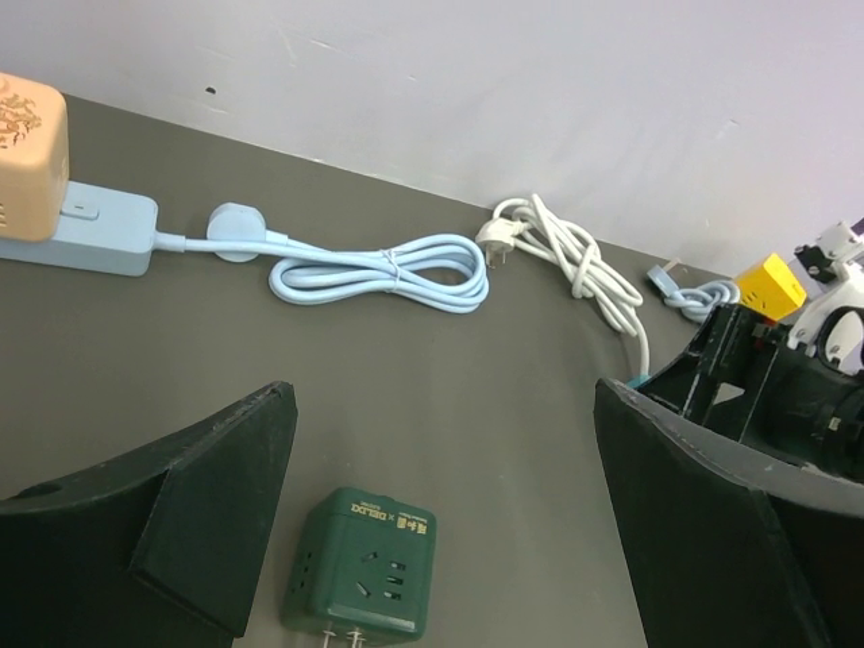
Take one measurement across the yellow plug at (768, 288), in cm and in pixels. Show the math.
Actual span: about 6.2 cm
Opposite edges: (753, 267), (786, 314)
Apparent span = sqrt((786 - 753)^2 + (314 - 267)^2) = 57 px
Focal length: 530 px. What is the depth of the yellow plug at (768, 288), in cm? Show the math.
Depth = focal length * actual span / apparent span = 530 * 6.2 / 57 = 57.6 cm
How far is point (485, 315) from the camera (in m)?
0.445
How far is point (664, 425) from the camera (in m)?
0.105
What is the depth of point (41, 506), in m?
0.064
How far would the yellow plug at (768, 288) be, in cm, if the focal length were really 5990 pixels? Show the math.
Depth = focal length * actual span / apparent span = 5990 * 6.2 / 57 = 651.5 cm
